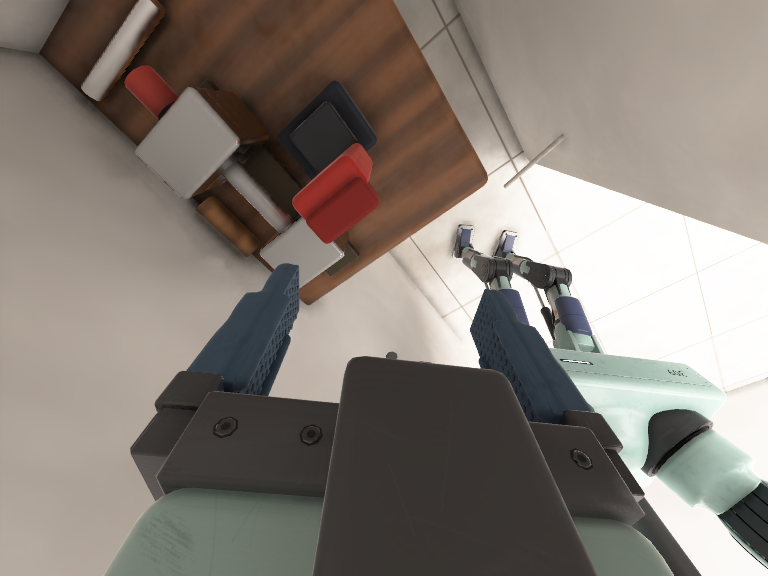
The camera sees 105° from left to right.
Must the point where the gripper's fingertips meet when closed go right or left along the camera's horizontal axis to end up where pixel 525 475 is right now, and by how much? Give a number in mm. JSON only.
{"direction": "right", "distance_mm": 16}

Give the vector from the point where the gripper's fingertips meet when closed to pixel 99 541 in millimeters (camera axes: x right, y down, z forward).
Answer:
(-206, 175, 53)

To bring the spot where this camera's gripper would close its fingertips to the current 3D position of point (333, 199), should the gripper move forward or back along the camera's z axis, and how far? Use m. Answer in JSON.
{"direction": "forward", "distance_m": 0.107}

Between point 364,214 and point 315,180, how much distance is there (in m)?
0.053

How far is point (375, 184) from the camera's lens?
46.6 cm

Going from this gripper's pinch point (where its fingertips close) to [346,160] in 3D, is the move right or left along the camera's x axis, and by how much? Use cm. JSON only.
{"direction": "left", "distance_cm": 3.5}

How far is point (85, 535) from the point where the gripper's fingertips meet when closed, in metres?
0.275

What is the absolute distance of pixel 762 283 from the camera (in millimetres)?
1450

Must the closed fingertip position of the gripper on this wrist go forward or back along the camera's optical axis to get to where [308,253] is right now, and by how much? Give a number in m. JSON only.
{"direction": "forward", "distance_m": 0.260}

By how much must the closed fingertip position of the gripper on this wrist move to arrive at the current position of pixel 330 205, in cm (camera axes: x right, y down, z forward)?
(-5.1, -8.0, 10.9)

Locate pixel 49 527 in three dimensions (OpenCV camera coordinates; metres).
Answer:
(-0.222, 0.159, 0.197)

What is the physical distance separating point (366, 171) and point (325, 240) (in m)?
0.078

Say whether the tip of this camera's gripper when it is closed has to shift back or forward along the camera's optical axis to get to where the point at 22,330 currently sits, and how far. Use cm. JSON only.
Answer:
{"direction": "forward", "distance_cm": 7.8}

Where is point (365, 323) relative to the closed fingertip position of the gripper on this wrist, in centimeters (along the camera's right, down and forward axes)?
(-5.1, 8.5, 60.4)

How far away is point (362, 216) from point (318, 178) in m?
0.051

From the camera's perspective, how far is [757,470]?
1.561 meters

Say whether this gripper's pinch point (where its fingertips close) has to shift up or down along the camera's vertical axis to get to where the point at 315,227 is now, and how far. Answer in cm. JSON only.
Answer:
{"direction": "up", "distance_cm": 6.3}

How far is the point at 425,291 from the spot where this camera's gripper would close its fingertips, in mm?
1338

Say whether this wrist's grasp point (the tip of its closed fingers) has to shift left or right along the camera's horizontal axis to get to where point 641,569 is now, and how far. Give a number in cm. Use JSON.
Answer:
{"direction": "right", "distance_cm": 4.1}

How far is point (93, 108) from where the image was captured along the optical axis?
1.343ft
